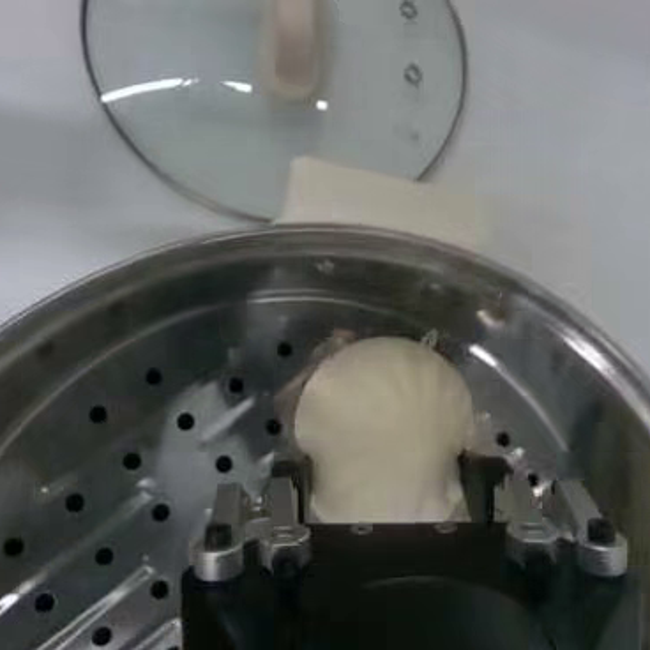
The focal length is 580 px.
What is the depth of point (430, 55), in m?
0.463
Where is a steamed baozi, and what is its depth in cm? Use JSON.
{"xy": [382, 423], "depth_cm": 23.1}
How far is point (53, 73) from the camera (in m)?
0.400
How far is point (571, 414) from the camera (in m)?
0.243
